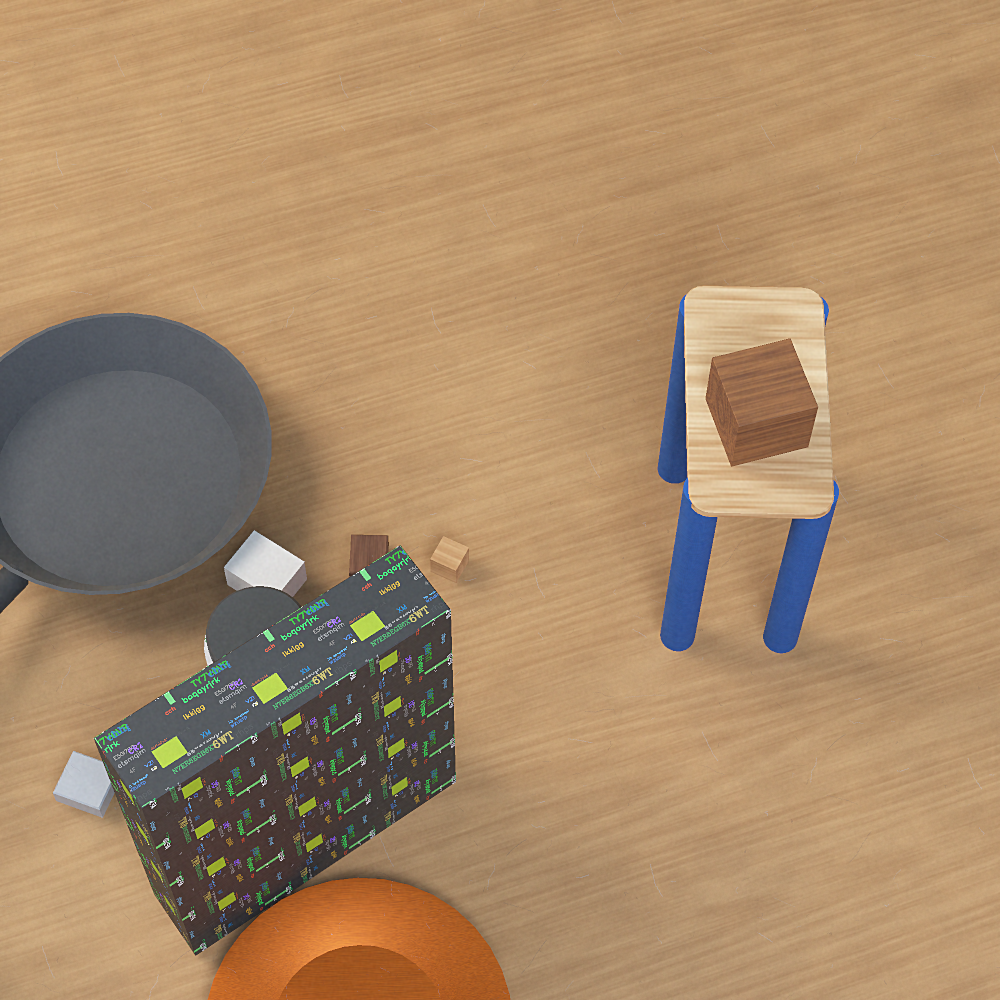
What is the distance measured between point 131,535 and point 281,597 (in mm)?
213

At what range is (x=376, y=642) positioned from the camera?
4.619ft

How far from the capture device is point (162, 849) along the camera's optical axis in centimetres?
142.7

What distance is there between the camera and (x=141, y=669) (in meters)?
1.713

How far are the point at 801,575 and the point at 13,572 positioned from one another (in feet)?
1.854

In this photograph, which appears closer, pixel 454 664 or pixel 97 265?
pixel 454 664

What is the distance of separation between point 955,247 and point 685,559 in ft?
1.489

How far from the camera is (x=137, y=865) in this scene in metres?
1.643

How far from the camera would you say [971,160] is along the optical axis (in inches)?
76.00

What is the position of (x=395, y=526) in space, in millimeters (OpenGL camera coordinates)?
(-79, -20, -1769)

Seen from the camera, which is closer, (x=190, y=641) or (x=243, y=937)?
(x=243, y=937)

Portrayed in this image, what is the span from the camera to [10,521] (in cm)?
176.5

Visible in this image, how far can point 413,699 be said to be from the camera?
1496 mm

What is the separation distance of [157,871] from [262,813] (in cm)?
8.2

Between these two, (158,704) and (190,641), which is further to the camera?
(190,641)

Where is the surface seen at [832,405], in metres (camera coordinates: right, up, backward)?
(0.257, 0.073, -1.821)

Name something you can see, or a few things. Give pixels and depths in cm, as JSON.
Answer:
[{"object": "box", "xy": [289, 749], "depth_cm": 143.0}, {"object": "block", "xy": [85, 785], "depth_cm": 165.2}]

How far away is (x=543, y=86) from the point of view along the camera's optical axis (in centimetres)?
196.3
